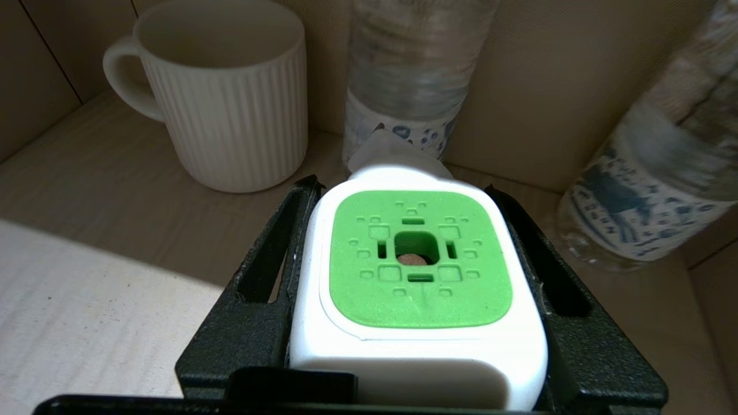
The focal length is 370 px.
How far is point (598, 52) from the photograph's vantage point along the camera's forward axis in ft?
0.749

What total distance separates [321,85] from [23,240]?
0.766 feet

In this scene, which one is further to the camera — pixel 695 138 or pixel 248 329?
pixel 695 138

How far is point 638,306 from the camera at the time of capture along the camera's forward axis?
9.97 inches

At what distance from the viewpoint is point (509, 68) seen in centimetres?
25.1

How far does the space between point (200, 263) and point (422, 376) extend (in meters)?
0.224

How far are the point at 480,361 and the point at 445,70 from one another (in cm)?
17.8

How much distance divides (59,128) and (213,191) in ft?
0.522

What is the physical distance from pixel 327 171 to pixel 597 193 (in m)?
0.192

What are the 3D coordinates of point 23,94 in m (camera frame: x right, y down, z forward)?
(-0.263, -0.085, 0.282)

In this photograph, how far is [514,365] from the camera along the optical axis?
6.4 cm

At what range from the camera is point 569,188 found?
0.277 metres

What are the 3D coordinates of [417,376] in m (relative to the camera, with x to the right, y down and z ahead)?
(0.008, 0.029, 0.065)

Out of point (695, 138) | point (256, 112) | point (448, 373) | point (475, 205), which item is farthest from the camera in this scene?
point (256, 112)

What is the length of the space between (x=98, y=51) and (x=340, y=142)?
0.748 feet

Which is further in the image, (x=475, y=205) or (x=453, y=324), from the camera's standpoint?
(x=475, y=205)

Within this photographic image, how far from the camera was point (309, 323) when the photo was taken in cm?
6.8

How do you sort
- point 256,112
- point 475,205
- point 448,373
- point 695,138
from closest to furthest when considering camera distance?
point 448,373 < point 475,205 < point 695,138 < point 256,112

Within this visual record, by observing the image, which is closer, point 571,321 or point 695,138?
point 571,321

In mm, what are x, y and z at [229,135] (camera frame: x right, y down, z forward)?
(-90, -45, 237)

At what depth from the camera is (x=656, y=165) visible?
7.88 inches

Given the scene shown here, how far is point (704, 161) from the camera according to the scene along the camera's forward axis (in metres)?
0.187

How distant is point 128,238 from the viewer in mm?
259
